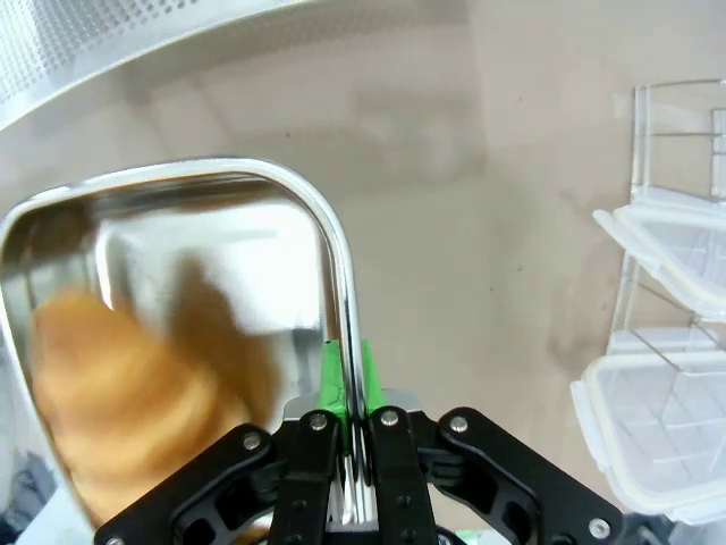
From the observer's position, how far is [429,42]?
25.8 cm

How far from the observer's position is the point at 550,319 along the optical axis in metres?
0.294

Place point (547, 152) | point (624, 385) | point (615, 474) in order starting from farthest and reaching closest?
point (624, 385), point (547, 152), point (615, 474)

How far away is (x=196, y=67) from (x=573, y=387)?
0.369 meters

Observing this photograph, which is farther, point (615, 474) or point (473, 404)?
point (473, 404)

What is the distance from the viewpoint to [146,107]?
0.294m

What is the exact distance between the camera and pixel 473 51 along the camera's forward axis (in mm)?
256

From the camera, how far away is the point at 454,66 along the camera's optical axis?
0.261m

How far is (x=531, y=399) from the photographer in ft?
1.018

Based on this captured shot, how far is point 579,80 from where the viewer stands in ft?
0.822

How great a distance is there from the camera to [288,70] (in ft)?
0.900

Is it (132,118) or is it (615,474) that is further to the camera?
(132,118)

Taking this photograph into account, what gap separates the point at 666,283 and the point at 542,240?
128 millimetres

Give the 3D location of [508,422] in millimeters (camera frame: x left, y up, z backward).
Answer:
(-118, -120, -317)

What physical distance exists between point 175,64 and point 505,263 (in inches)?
12.12

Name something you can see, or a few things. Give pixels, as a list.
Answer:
- bread (124, 386)

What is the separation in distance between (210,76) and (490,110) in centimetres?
21.5

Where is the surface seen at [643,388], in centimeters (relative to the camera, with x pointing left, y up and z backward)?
(-24.2, -9.6, -29.6)
